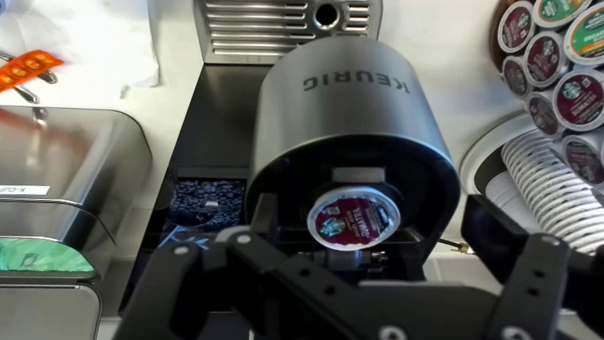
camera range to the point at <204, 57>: 404 millimetres.
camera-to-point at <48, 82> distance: 463 millimetres.
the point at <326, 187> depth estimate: 180 millimetres.
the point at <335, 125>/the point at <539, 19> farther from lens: The point at <539, 19>.
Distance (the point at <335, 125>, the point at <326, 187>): 35 millimetres.
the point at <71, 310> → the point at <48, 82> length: 297 millimetres.
